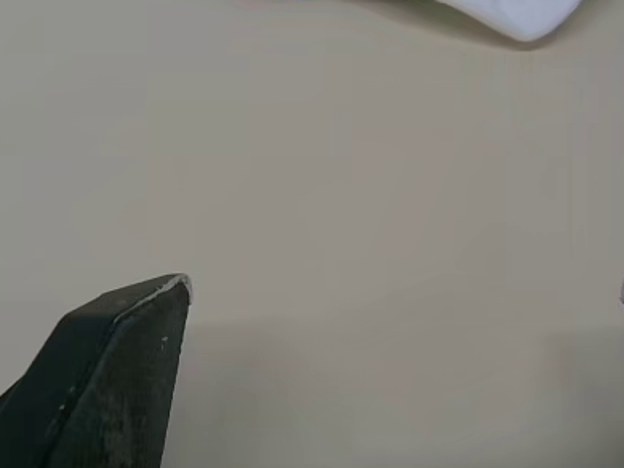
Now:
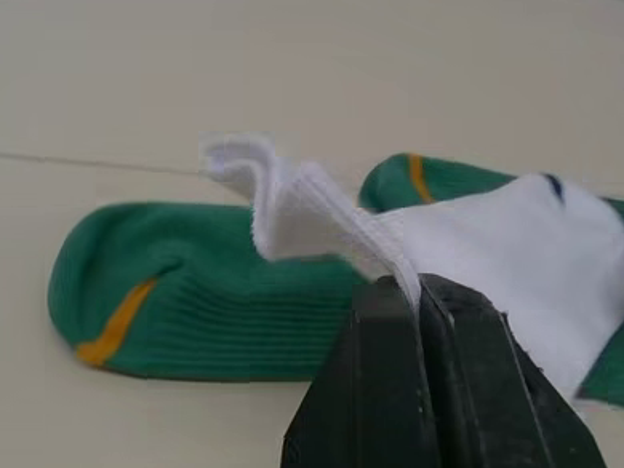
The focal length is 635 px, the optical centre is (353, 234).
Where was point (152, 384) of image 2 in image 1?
[311, 5]
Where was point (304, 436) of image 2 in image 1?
on the gripper
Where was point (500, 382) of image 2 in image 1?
on the gripper
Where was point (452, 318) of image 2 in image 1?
on the gripper
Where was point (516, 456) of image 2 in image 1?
on the gripper
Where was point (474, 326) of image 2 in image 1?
on the gripper
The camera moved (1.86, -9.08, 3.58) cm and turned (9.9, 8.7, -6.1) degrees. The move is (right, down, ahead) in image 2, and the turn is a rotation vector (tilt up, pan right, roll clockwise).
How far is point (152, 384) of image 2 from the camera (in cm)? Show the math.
In image 1: (311, 5)
Lens distortion: small
Without the rotation = (311, 5) rotated by (-9.9, -8.7, 6.1) degrees = (235, 112)
Shift in y = 112 - 384 = -272 px
Pixels from centre = 112 - 234 = -122 px
Depth = (focal length · move down - pixels from centre · move ahead) / shift = (635 · (-9.08) - (-122) · 3.58) / (-272) = (-5765.8 - (-436.76)) / (-272) = -5329.04 / (-272) = 19.6 cm
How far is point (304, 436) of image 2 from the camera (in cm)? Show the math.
In image 1: it moves with the camera, so can't triangulate
Depth ≈ 6.5 cm
